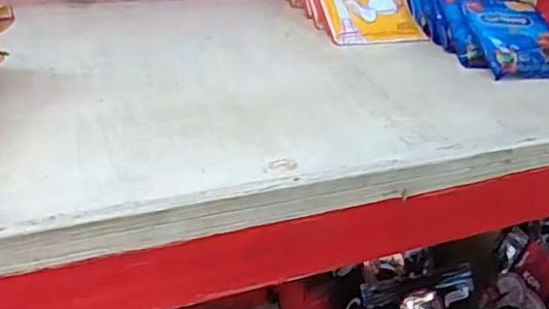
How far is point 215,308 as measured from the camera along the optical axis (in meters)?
0.783

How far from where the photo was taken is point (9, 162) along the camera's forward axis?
1.087ft

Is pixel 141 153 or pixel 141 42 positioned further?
pixel 141 42

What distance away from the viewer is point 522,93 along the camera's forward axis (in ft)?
1.538

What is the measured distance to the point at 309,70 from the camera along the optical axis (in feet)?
1.564

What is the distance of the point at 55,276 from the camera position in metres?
0.286

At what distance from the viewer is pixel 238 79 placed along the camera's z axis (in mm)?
453

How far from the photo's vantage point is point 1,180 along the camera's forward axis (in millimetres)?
316

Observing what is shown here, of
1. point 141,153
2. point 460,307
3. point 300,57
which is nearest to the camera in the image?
point 141,153

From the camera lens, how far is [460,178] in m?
0.360

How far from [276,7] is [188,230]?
1.222 ft

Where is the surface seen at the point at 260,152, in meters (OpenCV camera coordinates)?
(-0.009, -0.001, 0.362)

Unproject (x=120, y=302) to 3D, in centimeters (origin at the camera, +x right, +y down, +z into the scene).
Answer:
(-7.7, 7.4, 30.6)

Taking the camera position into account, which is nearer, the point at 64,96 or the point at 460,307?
the point at 64,96

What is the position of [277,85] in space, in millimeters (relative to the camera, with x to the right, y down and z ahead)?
(2, -52, 448)

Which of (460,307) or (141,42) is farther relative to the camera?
(460,307)

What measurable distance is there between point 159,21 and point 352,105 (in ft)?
0.710

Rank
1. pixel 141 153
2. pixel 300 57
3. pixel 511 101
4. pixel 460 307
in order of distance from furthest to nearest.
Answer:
1. pixel 460 307
2. pixel 300 57
3. pixel 511 101
4. pixel 141 153

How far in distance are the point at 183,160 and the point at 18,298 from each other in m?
0.112

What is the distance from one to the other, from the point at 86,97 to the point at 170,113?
59mm

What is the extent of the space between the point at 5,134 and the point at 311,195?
17.9 cm

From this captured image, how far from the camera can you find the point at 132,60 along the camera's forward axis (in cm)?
46.6

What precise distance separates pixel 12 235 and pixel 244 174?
12.2 cm
